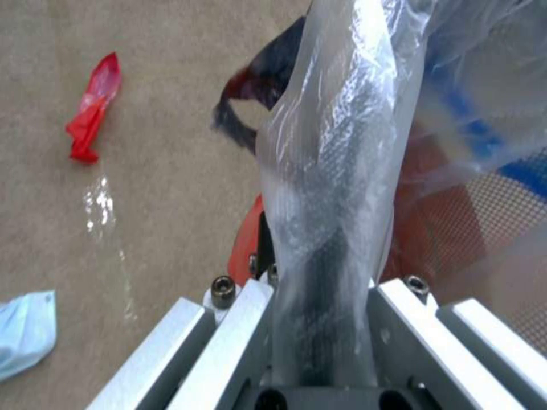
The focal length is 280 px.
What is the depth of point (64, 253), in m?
0.44
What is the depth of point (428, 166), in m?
0.18
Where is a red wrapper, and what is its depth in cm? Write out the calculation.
Location: (92, 106)
Edges: (76, 160), (110, 53)
Apparent size = sqrt((110 - 76)^2 + (160 - 53)^2) = 112 px
Actual size ≈ 21.8 cm
Depth = focal length * actual size / apparent size = 280 * 21.8 / 112 = 54.5 cm
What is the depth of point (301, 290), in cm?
9.2
